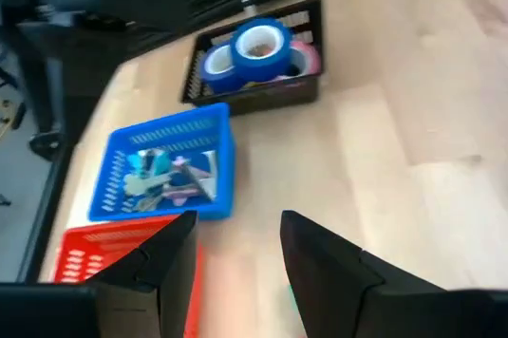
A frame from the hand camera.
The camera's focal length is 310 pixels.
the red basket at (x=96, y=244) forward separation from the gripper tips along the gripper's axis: 19.1cm
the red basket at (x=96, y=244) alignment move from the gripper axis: left by 13.5cm, down by 13.6cm
